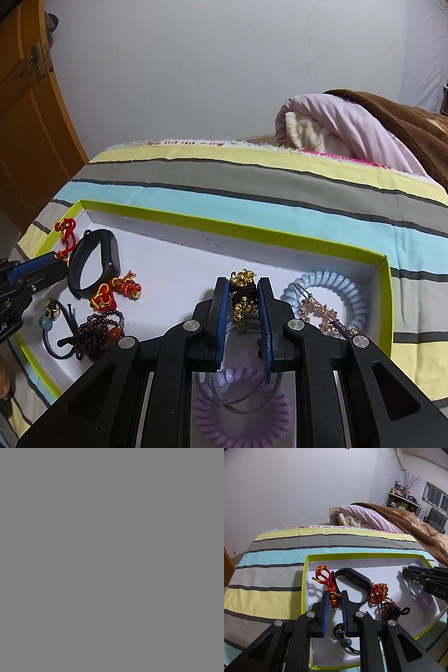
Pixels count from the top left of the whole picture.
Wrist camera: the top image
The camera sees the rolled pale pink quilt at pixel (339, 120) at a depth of 35.3 cm.
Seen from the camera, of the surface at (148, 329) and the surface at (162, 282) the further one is the surface at (162, 282).
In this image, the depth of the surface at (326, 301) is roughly 11.7 cm.
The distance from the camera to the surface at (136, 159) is 29.3 cm.
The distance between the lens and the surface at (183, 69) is 85.4 cm.
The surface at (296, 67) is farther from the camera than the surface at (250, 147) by 61.3 cm.
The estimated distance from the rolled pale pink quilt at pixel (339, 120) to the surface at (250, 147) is 25.2 cm.
